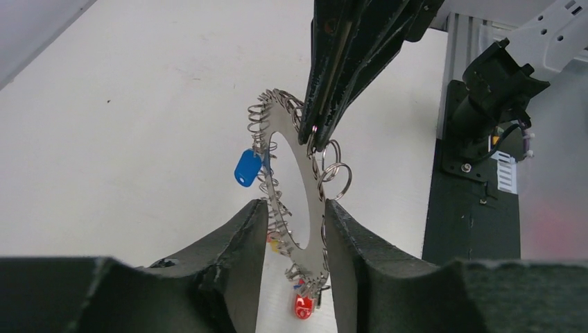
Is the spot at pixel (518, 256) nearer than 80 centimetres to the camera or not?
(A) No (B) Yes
B
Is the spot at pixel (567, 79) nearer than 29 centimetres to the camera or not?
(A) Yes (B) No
B
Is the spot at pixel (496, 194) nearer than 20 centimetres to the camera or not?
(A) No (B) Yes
A
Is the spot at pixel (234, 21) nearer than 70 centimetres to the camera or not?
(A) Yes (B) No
A
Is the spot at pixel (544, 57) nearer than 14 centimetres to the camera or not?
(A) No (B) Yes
A
